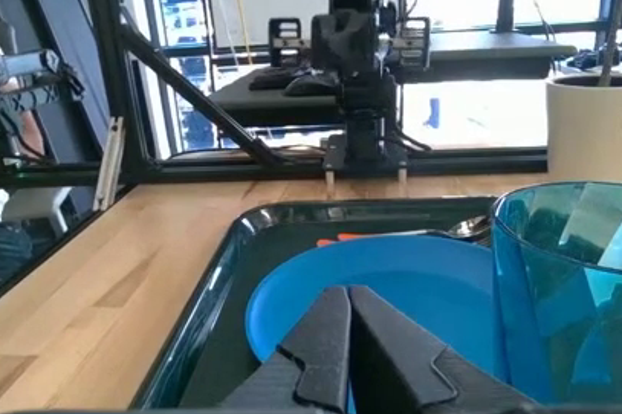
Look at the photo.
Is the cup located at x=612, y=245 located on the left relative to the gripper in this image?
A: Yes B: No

B: No

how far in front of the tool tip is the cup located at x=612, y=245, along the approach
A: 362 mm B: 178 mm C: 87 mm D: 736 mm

C: 87 mm

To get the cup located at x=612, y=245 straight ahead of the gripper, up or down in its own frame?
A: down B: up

A: down

